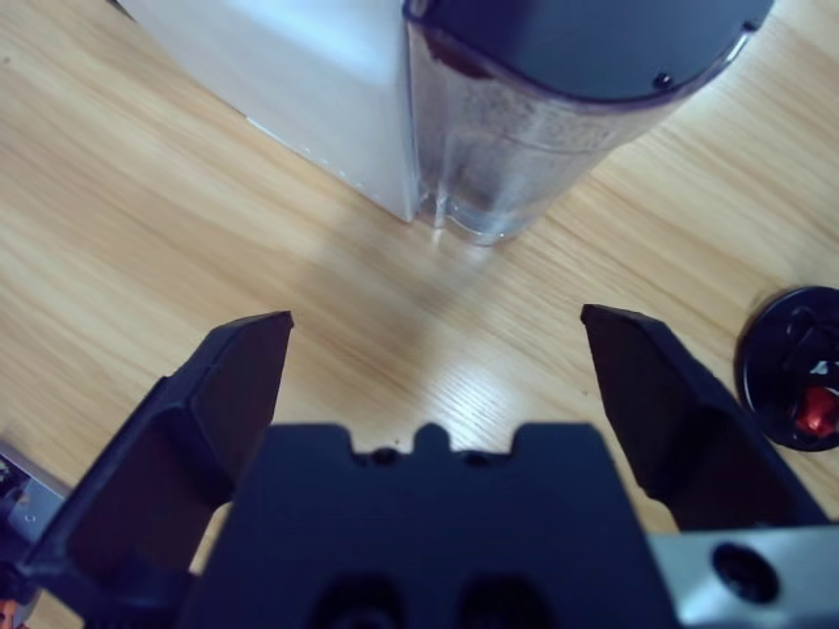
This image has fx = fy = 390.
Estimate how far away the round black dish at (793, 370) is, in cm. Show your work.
Physical size ≈ 10.4 cm
Opposite edges: (786, 290), (786, 446)
Apparent size = 446 − 290 = 156 px
Depth = focal length × physical size / apparent size = 390 × 10.4 / 156 = 26.0 cm
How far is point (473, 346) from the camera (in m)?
0.259
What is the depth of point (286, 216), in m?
0.254
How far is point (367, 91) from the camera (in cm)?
12.1
